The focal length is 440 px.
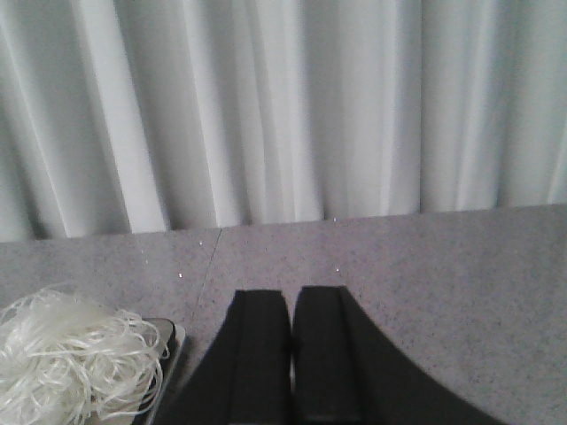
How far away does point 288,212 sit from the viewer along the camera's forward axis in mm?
747

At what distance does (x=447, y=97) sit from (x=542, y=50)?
0.454 ft

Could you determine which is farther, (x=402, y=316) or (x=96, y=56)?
(x=96, y=56)

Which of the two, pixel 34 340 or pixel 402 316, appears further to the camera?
pixel 402 316

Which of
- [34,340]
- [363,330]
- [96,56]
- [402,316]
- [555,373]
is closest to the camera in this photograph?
[363,330]

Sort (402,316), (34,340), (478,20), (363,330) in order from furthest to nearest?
(478,20) > (402,316) > (34,340) > (363,330)

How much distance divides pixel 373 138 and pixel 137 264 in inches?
16.03

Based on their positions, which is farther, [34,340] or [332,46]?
[332,46]

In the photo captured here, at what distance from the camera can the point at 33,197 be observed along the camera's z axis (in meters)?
0.770

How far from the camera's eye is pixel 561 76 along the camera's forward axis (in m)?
0.634

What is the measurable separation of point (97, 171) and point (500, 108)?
653mm

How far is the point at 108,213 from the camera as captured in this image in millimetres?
784

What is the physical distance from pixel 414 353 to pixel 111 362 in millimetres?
288

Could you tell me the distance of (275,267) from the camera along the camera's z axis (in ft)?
1.990

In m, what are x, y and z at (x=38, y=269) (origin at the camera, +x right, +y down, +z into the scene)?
(-0.362, 0.101, 0.658)

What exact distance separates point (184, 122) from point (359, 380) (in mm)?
672

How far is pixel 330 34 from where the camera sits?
0.630 m

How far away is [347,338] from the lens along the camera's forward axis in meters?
0.086

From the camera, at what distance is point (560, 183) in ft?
2.321

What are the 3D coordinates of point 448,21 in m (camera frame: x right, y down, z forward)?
(0.232, -0.250, 0.610)

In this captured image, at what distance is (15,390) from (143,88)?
1.524 feet

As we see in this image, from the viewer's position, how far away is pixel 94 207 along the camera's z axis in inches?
30.25

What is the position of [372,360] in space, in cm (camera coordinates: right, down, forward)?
(1.6, 2.7, 7.5)
